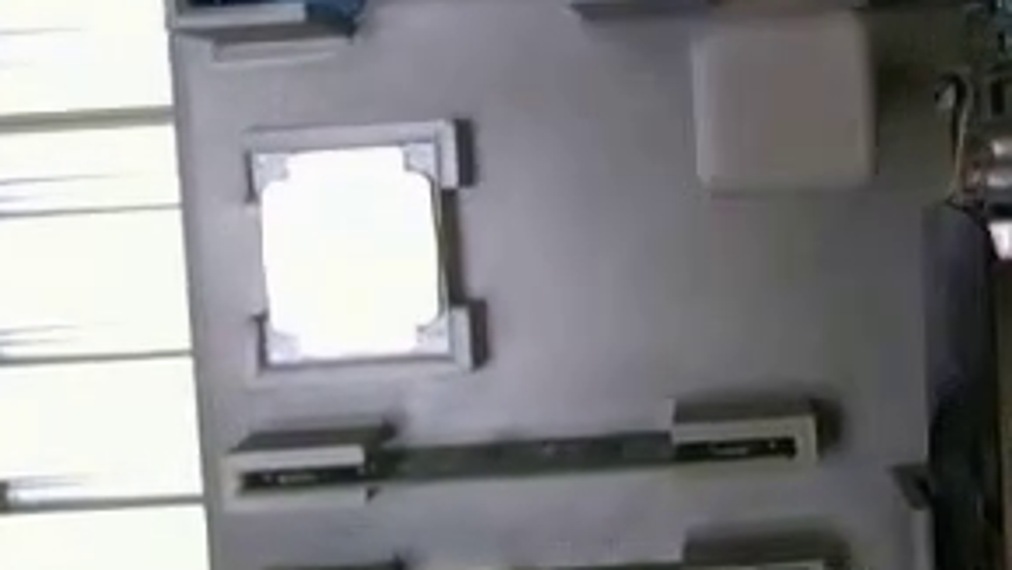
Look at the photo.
[request] To blur out the part of the grey holder tray located at x=782, y=85 for privacy, which half of the image should I blur, right or left?
[reply] Right
[request] Would the horizontal pixel coordinate of the centre be larger than that of the grey holder tray located at x=782, y=85?
[reply] No
[request] Which of the upright green expansion card located at x=1010, y=54 or the square processor survives longer if the picture is cropped upward from its bottom?
[reply] The upright green expansion card
[request] If a printer prints this photo starting from its top edge, which of the square processor or the upright green expansion card located at x=1010, y=54 gets printed first?
[reply] The upright green expansion card
[request] From this camera angle, which side of the upright green expansion card located at x=1010, y=54 should you search to find the square processor: left or right?
[reply] Left
[request] If you packed items into a bag while scanning the picture left to right, would the square processor go in after the upright green expansion card located at x=1010, y=54?
[reply] No
